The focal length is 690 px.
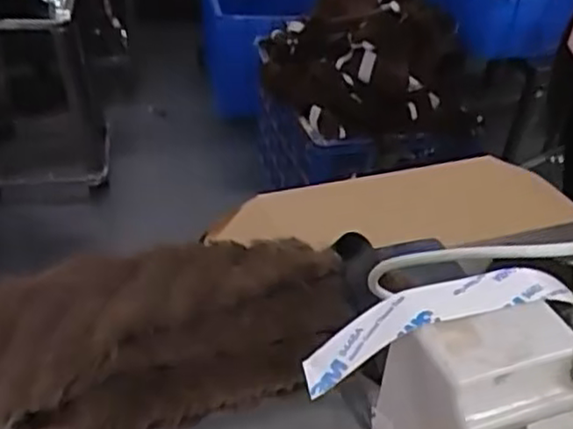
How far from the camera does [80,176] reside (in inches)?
86.75

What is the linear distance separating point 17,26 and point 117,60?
0.72 m

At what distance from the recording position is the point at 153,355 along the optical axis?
0.47 metres

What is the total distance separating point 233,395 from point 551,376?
312mm

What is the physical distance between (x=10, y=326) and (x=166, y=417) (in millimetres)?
118

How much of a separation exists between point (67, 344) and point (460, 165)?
524 mm

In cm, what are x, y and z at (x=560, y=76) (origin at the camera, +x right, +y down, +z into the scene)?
(60.7, -30.4, 149.9)

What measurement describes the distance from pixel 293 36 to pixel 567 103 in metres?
0.77

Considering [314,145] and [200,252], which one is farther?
[314,145]

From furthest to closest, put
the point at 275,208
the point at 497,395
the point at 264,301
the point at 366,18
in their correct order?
the point at 366,18, the point at 275,208, the point at 264,301, the point at 497,395

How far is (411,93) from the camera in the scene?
1.75 m

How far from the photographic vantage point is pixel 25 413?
0.44 metres

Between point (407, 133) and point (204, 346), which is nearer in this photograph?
point (204, 346)

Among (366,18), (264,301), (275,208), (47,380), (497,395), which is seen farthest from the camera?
(366,18)

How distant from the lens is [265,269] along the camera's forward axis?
0.52 meters

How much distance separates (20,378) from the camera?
0.46 metres

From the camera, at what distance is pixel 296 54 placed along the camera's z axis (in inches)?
77.38

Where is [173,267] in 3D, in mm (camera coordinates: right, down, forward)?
(-83, 40, 516)

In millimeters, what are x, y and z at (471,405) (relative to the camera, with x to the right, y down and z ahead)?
(49, 50, 174)

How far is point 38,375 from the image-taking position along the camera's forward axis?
0.46 m

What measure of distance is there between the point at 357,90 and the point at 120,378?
138.4cm

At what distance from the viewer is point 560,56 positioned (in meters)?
1.50

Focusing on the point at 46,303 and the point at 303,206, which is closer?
the point at 46,303
